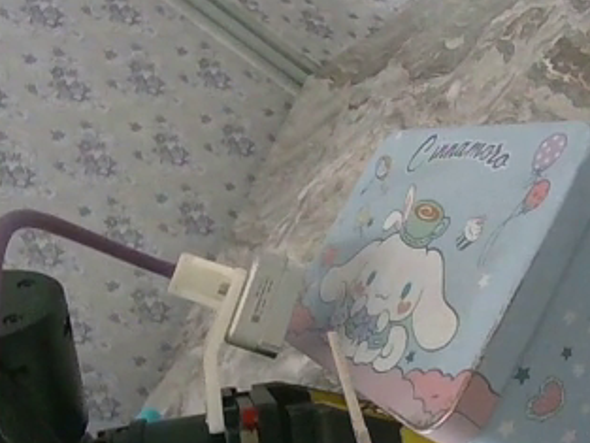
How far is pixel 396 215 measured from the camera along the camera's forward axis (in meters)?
0.35

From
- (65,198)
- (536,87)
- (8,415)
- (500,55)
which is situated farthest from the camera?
(65,198)

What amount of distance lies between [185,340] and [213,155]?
24.5 cm

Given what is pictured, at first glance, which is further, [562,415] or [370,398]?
[370,398]

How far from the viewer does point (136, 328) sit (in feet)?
2.72

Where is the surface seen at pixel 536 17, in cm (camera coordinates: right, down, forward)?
(17.0, -14.4, 50.5)

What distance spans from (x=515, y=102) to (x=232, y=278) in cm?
25.8

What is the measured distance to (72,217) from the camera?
2.695 feet

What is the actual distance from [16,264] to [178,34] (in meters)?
0.33

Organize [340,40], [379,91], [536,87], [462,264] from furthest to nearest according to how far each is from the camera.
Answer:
[340,40], [379,91], [536,87], [462,264]

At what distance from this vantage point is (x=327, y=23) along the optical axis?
882 millimetres

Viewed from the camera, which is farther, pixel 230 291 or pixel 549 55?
pixel 549 55

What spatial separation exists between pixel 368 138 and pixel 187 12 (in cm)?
38.0

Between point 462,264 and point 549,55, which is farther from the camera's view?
point 549,55

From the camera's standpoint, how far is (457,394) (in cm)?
24.5

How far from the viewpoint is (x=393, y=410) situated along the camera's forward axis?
27.3 centimetres

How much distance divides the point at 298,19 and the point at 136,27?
0.19 metres

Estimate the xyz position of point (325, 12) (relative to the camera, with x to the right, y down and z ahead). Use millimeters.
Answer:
(37, -245, 867)

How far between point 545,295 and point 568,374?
1.34 inches

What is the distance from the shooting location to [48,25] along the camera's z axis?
84.6 centimetres

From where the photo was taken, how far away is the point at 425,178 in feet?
1.13

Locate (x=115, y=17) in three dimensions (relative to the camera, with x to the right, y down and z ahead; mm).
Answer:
(-203, -234, 881)

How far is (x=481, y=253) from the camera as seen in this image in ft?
0.90
